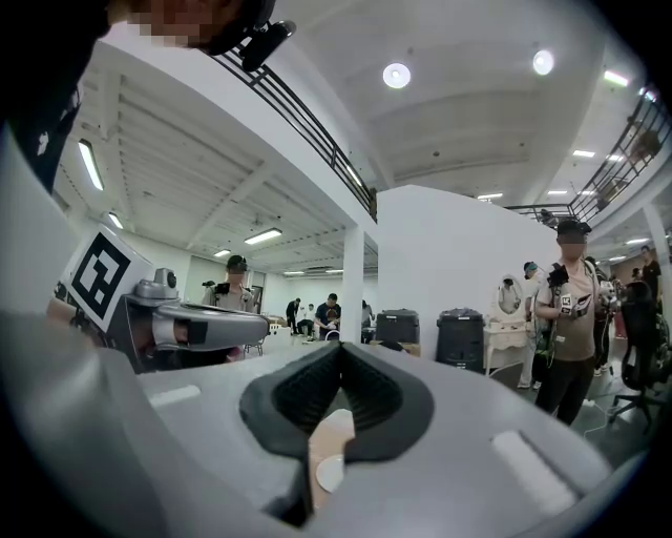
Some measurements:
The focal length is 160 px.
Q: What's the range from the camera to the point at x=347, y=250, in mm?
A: 2391
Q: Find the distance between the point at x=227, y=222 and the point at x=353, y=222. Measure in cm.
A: 252.3
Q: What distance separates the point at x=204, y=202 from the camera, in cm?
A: 204.5
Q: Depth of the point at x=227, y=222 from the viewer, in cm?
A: 274.2
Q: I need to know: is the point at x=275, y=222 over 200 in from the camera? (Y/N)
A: N.
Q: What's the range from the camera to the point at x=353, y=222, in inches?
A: 90.6
